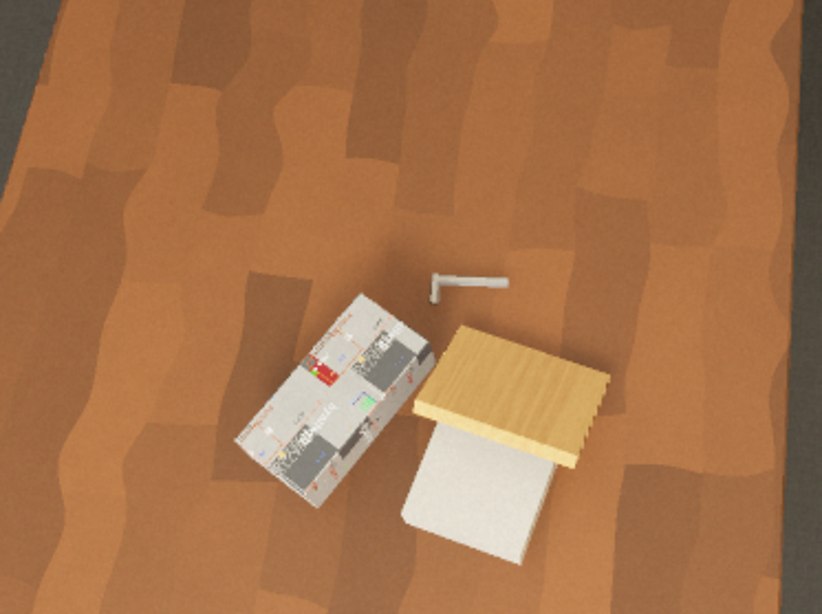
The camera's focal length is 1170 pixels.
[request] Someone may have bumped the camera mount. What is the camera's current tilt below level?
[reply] 68°
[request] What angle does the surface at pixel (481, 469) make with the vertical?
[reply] 90°
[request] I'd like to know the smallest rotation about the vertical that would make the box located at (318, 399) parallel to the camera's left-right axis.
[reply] 51°
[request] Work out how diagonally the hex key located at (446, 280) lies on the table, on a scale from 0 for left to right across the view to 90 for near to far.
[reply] 5°
